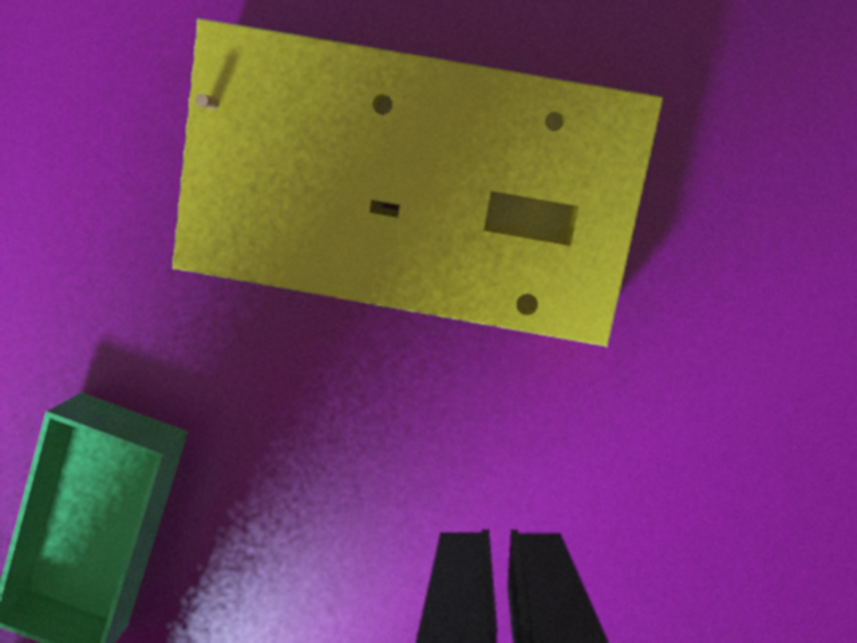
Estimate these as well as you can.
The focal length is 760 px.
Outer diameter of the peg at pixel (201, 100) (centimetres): 0.4 cm
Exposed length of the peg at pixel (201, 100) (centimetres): 1.2 cm
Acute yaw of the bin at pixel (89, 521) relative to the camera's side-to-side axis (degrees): 70°
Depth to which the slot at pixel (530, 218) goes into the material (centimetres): 1.8 cm
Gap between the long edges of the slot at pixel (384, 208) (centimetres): 0.5 cm
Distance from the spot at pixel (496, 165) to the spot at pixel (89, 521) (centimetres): 23.6 cm
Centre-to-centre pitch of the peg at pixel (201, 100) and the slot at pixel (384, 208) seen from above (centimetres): 6.9 cm
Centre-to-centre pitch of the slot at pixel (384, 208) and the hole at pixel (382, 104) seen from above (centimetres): 3.5 cm
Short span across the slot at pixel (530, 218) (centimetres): 1.4 cm
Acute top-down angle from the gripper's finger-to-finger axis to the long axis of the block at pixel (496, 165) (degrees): 10°
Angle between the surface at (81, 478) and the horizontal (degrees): 0°
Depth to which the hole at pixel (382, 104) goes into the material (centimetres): 0.9 cm
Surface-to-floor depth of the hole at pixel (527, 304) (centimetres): 0.7 cm
